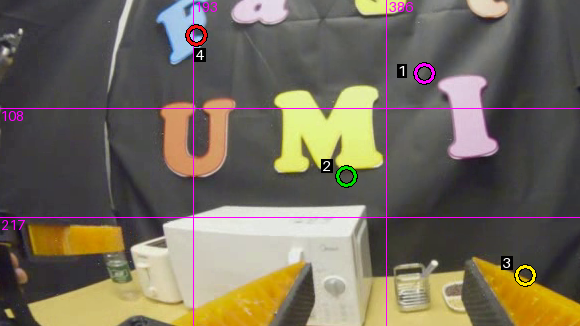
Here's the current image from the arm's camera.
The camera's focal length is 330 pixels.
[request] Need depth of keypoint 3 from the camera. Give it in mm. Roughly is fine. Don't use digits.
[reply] Eight hundred twenty-nine millimetres.
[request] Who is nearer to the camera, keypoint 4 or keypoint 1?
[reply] Keypoint 1.
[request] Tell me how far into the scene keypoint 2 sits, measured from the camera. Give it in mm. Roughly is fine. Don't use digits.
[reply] One thousand twenty-six millimetres.
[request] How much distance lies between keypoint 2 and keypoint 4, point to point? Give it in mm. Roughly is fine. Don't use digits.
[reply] Eight hundred seventy-nine millimetres.
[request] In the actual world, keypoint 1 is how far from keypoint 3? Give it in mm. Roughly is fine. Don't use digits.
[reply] Eight hundred ninety-three millimetres.
